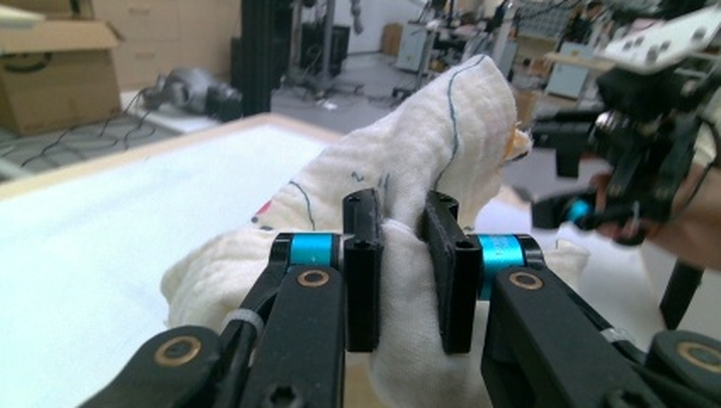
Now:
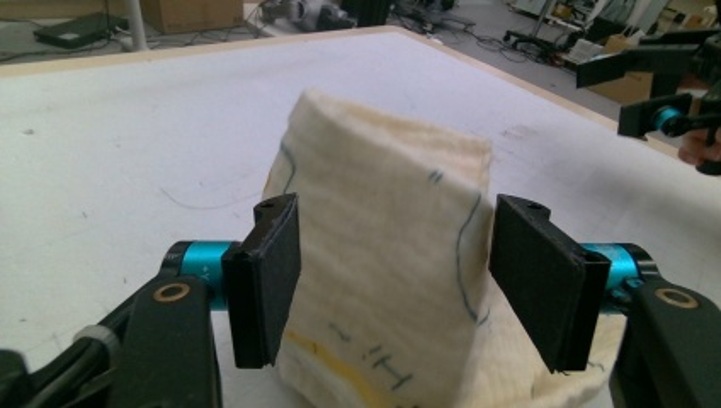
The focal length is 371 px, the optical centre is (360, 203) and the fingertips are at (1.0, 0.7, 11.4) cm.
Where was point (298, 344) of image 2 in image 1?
out of view
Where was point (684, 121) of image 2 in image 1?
[594, 218]
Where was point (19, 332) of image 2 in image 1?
out of view
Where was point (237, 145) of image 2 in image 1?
out of view
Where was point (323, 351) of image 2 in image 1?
out of view
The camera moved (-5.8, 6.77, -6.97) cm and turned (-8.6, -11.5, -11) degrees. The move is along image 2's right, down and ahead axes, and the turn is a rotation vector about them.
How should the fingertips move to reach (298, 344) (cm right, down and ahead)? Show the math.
Same point in image 1: out of view, so can't triangulate
Depth ≈ 12.8 cm
Right of the camera = (x - centre x) · depth / focal length = (298 - 360) · 12.8 / 371 = -2.1 cm
Down from the camera = (y - centre y) · depth / focal length = (344 - 203) · 12.8 / 371 = 4.9 cm
From the fingertips = (right, down, depth) - fingertips = (-2.1, 4.9, 12.8) - (1.0, 0.7, 11.4) = (-3.1, 4.2, 1.4) cm
If I closed now, would that point be between the fingertips? no
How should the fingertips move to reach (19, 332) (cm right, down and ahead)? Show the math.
Same point in image 1: out of view, so can't triangulate
Depth ≈ 15.6 cm
Right of the camera ≈ -14.5 cm
Down from the camera ≈ 5.5 cm
From the fingertips = (right, down, depth) - fingertips = (-14.5, 5.5, 15.6) - (1.0, 0.7, 11.4) = (-15.5, 4.8, 4.2) cm
If I closed now, would that point be between the fingertips? no
